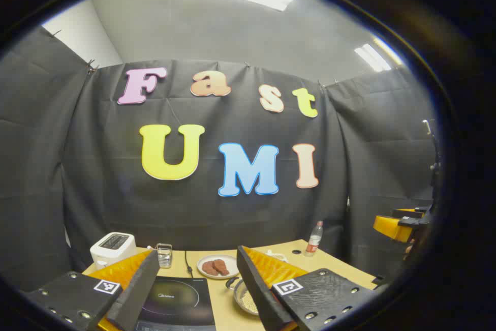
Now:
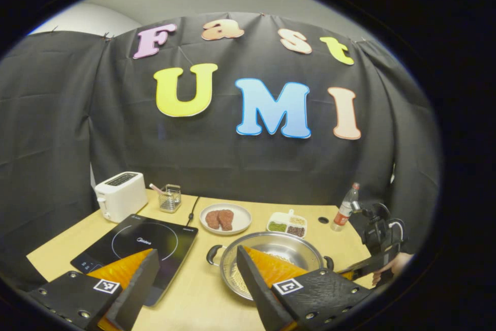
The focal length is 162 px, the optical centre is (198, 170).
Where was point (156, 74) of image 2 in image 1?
[142, 129]
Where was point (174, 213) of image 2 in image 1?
[170, 268]
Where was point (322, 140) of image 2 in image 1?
[287, 192]
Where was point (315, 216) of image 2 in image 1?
[289, 251]
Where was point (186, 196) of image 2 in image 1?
[175, 252]
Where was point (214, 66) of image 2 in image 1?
[201, 129]
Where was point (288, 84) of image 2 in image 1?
[262, 146]
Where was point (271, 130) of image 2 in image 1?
[247, 191]
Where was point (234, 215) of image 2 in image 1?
[225, 263]
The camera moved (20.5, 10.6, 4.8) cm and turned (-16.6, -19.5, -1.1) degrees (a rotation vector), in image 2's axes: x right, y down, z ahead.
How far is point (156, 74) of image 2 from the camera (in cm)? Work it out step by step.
Same point in image 1: (142, 129)
Lens distortion: too large to triangulate
Depth by eye ~ 72.1 cm
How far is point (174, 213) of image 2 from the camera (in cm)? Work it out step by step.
Same point in image 1: (170, 268)
Lens distortion: too large to triangulate
Depth by eye ~ 69.3 cm
